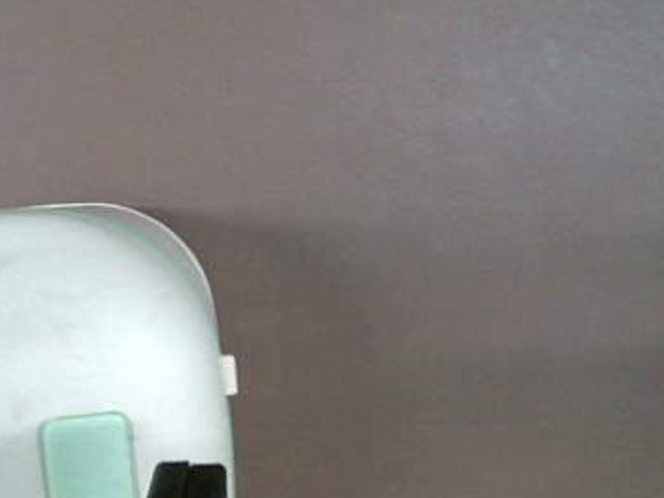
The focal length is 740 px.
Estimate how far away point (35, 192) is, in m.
0.39
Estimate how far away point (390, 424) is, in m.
0.40
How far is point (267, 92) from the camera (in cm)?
38.5
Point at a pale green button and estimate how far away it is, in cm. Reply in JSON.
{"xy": [88, 483], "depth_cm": 21.2}
